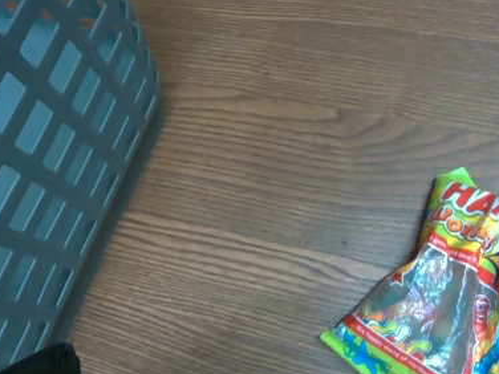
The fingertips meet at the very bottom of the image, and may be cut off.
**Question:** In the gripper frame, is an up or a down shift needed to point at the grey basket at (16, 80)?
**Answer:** Up.

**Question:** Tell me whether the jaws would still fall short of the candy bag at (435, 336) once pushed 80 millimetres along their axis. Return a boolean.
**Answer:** True

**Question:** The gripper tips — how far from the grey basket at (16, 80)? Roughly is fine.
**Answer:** 19 centimetres.

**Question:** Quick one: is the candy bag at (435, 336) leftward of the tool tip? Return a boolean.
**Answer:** False

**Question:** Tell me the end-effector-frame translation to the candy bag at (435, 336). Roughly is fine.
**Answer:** 8 centimetres to the right, then 11 centimetres down, then 14 centimetres forward.

